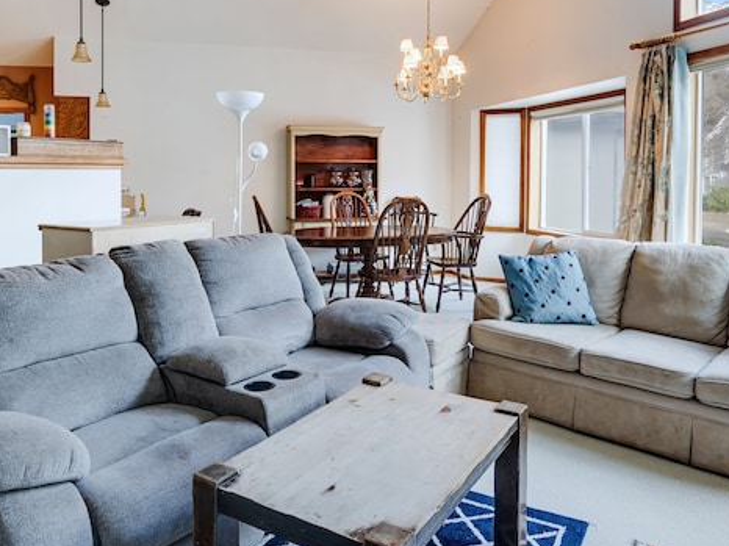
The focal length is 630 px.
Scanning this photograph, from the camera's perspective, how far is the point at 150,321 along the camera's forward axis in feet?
7.75

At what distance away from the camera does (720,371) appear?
2532mm

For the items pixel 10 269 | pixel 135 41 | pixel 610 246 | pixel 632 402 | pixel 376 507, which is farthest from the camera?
pixel 135 41

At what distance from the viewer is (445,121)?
7465 mm

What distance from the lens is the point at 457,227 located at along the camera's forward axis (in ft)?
20.5

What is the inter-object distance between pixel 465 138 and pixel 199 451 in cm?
598

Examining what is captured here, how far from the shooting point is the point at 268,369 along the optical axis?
2.33m

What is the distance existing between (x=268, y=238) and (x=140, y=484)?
162cm

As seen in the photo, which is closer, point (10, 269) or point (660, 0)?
point (10, 269)

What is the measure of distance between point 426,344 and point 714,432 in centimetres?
130

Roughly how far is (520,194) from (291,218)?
2.58 m

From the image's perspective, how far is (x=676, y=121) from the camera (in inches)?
175

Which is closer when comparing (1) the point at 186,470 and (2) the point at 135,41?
(1) the point at 186,470

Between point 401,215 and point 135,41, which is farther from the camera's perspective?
point 135,41

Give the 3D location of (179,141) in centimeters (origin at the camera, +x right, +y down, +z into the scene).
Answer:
(-200, -142, 690)

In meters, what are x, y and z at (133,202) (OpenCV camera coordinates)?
(-2.34, -0.72, 6.52)

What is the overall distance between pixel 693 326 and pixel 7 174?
395 cm

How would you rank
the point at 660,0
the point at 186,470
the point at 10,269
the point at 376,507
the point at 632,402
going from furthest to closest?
the point at 660,0
the point at 632,402
the point at 10,269
the point at 186,470
the point at 376,507

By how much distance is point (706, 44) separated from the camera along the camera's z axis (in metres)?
4.29

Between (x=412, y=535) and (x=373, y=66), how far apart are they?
663 cm

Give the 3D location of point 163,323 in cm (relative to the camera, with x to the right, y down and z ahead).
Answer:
(-75, 19, 238)

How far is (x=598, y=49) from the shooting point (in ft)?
17.2

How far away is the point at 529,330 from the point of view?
318 cm
